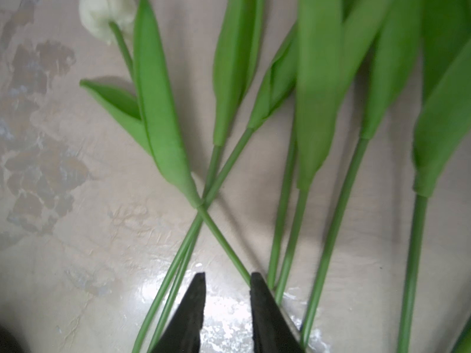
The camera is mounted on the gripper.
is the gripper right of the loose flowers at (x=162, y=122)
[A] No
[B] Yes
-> B
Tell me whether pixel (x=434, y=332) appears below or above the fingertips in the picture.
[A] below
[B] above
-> A
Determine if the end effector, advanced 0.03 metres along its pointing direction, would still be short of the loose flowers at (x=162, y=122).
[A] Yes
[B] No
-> A
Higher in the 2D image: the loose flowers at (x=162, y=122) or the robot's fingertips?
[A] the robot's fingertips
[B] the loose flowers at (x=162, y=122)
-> B
